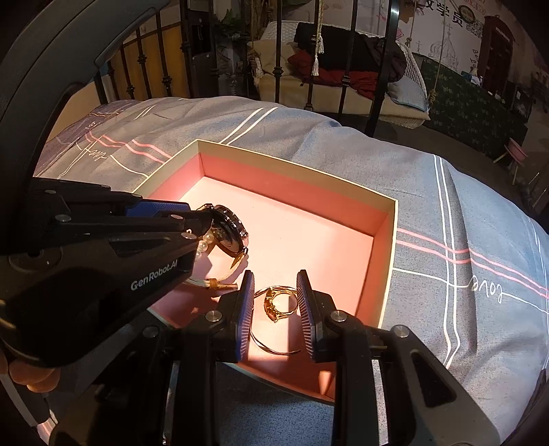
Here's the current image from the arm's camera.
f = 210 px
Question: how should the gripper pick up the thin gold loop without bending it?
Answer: pinch it gently, lift slowly

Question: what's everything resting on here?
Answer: it's on a blue-grey cloth with white and pink lines.

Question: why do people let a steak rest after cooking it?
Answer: resting helps the juices stay in the meat instead of running out when you cut it.

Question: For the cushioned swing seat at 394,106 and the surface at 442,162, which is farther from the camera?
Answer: the cushioned swing seat at 394,106

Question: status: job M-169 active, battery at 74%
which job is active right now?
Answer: the active job is M-169.

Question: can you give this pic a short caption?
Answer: robot gripper reaching for jewelry

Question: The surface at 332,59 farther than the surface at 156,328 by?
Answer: 84.6 cm

